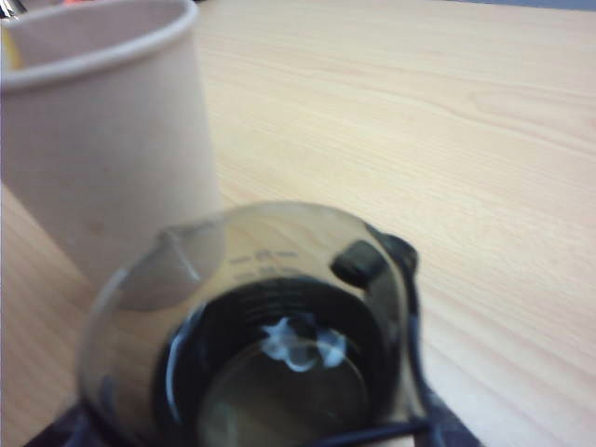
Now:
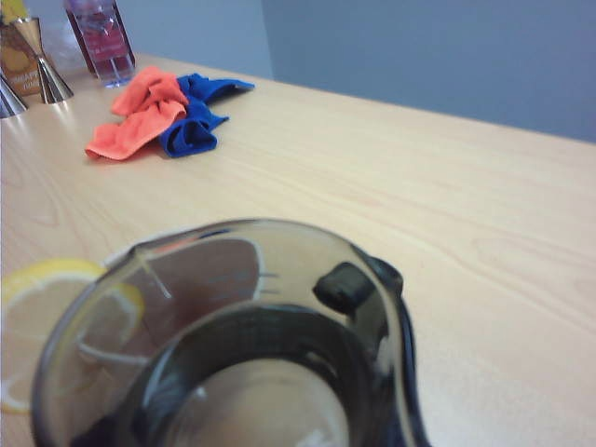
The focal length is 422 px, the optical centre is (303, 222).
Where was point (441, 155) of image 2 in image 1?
[433, 30]
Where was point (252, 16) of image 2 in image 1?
out of view
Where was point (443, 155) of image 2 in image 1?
[435, 30]
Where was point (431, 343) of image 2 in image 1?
[422, 182]
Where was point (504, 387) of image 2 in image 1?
[507, 214]
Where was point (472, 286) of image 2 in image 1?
[469, 131]
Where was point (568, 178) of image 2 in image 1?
[572, 39]
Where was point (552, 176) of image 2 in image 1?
[555, 38]
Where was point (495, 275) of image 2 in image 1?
[495, 121]
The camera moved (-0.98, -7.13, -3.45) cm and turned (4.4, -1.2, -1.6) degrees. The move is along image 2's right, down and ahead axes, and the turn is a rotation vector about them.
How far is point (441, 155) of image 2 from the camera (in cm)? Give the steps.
In image 1: (433, 30)
Lens distortion: small
Without the rotation = (433, 30) rotated by (-4.4, 1.2, 1.6) degrees = (443, 70)
Disparity in y = 70 − 155 = -85 px
Pixels from centre = 70 − 222 = -152 px
Depth = (focal length × move down − pixels from centre × move ahead) / disparity = (422 × (-7.13) − (-152) × (-3.45)) / (-85) = (-3008.86 − 524.4) / (-85) = -3533.26 / (-85) = 41.6 cm
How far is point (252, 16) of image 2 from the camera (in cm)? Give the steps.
In image 1: out of view, so can't triangulate
Estimated depth ≈ 220.2 cm
